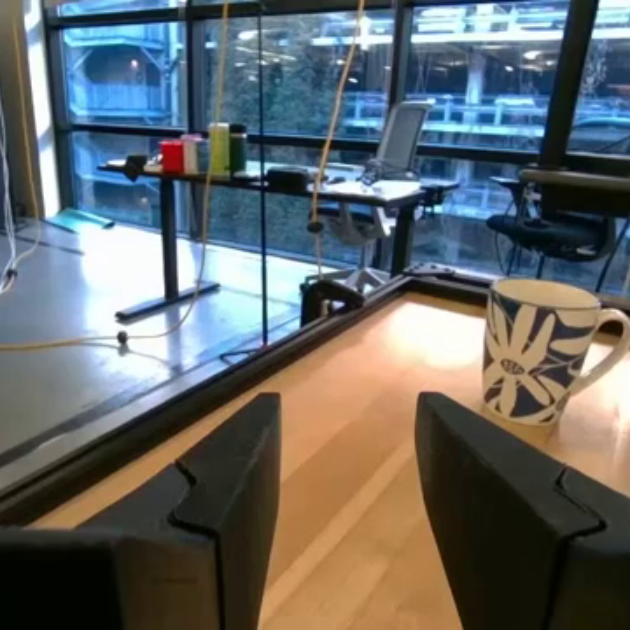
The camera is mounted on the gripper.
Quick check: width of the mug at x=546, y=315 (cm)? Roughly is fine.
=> 11
